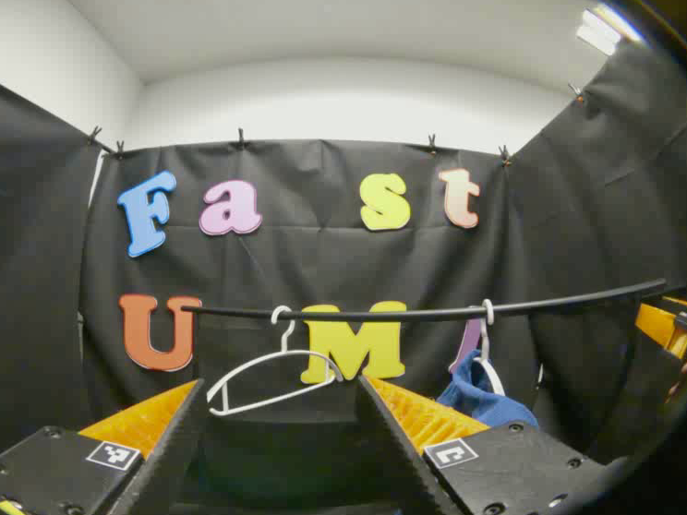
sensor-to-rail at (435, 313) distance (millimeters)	367
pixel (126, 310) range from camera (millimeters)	750
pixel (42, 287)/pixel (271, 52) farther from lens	pixel (271, 52)
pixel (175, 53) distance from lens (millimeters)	1454
